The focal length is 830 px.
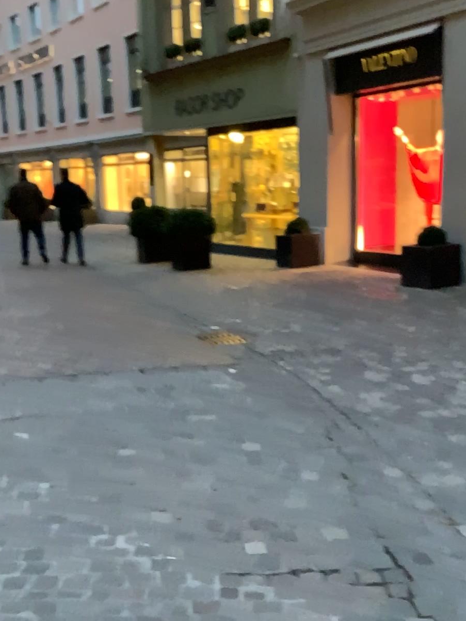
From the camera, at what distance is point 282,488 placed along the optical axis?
141 inches

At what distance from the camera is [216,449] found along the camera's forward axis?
13.4ft

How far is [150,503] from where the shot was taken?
3.39 meters

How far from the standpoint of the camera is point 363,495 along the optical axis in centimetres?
349

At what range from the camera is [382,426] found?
4.46 meters

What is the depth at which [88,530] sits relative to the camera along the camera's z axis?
3.12 metres

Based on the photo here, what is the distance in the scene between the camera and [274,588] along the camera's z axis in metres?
2.68

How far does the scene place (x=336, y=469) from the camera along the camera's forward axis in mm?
3824

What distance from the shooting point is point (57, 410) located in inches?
187
